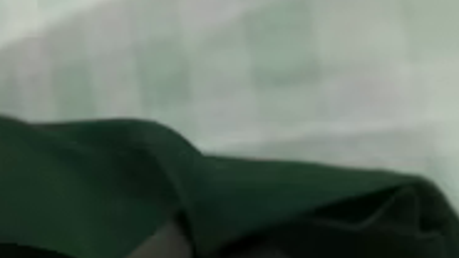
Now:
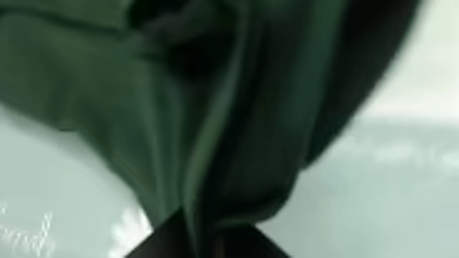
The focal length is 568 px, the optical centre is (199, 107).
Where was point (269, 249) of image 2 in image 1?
on the gripper
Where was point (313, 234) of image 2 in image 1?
out of view
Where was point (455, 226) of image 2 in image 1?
out of view
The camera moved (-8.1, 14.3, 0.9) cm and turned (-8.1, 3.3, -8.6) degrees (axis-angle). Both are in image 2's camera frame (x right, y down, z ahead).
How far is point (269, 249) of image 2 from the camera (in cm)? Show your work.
In image 1: it moves with the camera, so can't triangulate
Depth by eye ≈ 15.2 cm
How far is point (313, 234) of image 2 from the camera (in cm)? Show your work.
In image 1: out of view, so can't triangulate
Depth by eye ≈ 34.7 cm
